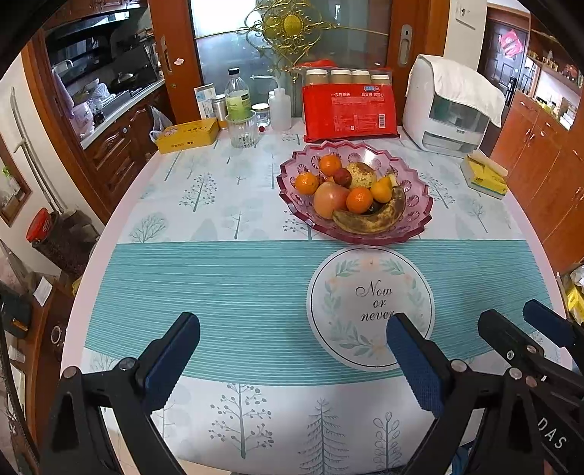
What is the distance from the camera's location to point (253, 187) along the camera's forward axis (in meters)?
0.483

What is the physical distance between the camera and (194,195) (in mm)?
477

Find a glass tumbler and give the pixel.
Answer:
(242, 129)

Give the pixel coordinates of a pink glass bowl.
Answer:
(419, 217)

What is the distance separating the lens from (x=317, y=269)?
0.360 m

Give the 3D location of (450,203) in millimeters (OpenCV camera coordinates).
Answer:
(371, -85, 455)

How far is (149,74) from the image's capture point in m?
1.380

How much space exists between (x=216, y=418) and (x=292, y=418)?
9.9cm

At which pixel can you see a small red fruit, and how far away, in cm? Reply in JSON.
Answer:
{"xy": [343, 177], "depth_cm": 40.2}

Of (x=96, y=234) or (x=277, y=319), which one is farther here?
(x=96, y=234)

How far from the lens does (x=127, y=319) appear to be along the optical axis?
0.301 m

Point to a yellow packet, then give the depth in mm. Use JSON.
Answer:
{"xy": [484, 174], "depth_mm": 457}

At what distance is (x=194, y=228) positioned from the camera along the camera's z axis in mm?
418

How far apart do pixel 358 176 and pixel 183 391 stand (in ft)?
1.482

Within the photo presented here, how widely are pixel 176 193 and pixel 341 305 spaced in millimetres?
423

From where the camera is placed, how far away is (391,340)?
10.0 centimetres

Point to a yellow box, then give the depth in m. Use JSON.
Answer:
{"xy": [187, 134], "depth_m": 0.585}

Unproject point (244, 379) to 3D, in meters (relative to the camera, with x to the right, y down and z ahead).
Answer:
(-0.062, 0.183, 0.257)

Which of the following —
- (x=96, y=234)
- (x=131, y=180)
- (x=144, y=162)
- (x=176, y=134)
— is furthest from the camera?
(x=144, y=162)

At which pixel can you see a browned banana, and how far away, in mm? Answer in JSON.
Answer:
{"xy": [372, 220], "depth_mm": 356}

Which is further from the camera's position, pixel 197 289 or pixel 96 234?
pixel 96 234

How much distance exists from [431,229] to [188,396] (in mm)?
503

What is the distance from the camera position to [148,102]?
1390 mm
